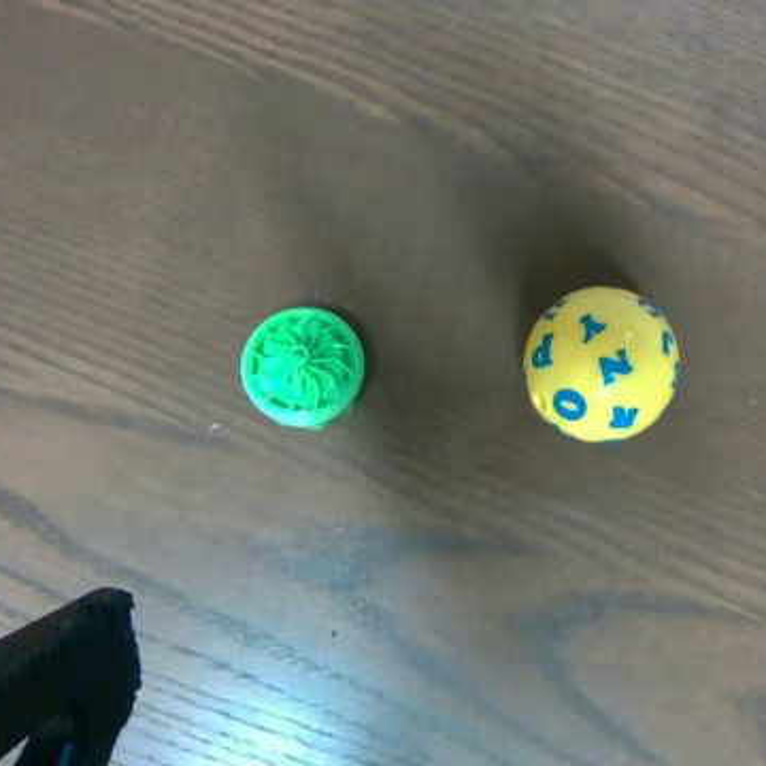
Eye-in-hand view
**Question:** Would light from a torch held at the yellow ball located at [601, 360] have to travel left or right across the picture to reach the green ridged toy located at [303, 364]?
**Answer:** Left.

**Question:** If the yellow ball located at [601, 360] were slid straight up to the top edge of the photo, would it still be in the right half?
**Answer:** Yes.

